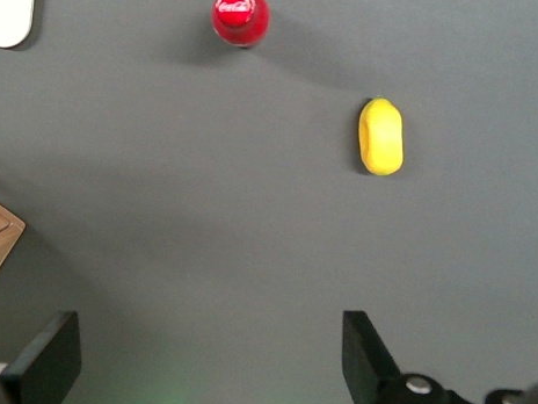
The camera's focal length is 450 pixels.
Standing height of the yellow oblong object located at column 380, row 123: 4.8 cm
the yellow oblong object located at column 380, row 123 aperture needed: 4.3 cm
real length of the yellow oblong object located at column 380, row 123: 8.3 cm
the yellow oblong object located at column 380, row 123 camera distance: 47.0 cm
